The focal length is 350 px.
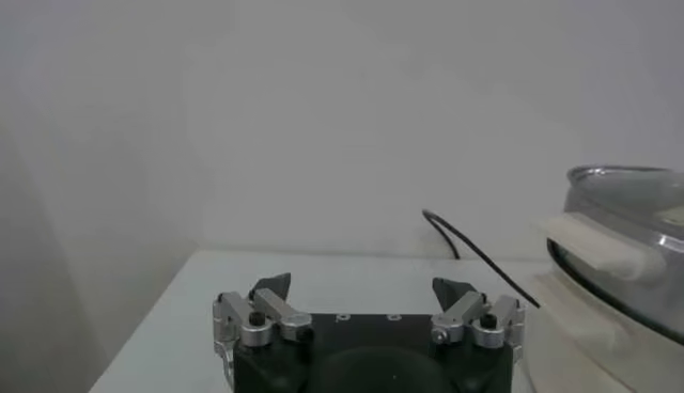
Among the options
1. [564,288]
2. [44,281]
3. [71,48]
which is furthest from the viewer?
[44,281]

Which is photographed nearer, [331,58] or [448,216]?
[331,58]

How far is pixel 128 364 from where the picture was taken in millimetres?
349

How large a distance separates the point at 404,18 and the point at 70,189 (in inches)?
21.59

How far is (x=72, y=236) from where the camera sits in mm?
546

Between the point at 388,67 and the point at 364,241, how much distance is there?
0.269 m

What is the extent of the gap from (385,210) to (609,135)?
37.7 centimetres

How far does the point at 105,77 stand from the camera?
1.565 feet

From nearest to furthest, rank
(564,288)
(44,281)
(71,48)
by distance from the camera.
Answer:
(564,288) → (71,48) → (44,281)

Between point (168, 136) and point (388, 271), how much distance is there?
0.385 metres

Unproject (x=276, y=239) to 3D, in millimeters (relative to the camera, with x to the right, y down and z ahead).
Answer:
(-109, 67, 568)

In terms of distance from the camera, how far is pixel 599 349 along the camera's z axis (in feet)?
0.898

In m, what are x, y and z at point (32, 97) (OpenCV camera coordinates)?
(-0.428, -0.138, 0.479)

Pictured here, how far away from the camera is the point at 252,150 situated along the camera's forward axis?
0.522 metres

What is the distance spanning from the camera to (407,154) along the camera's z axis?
53.5cm

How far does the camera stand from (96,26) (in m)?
0.457

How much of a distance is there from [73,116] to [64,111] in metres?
0.012

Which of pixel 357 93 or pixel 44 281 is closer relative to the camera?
pixel 357 93

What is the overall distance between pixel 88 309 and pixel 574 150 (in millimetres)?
844

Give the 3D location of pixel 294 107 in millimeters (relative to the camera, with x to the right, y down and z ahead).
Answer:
(-71, -130, 506)

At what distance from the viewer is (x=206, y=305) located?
440mm

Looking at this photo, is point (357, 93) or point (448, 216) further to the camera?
point (448, 216)

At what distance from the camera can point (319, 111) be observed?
51.0 centimetres
